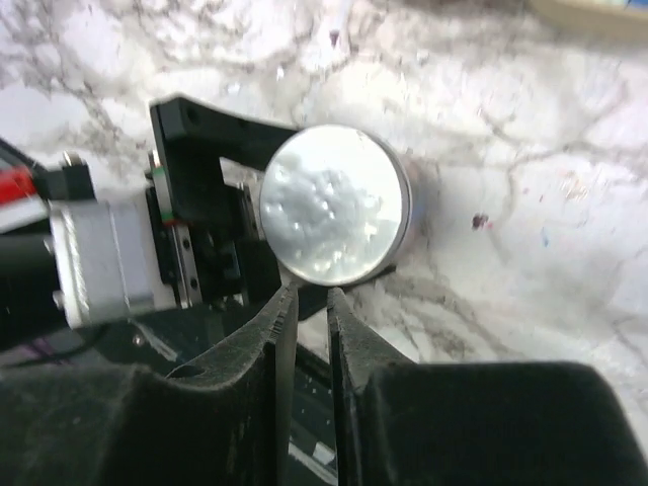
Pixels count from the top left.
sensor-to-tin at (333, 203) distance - 0.20 m
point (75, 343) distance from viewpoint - 0.43 m
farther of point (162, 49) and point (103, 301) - point (162, 49)
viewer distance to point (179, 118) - 0.19 m
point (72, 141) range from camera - 0.39 m
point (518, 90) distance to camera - 0.22 m
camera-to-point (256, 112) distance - 0.30 m
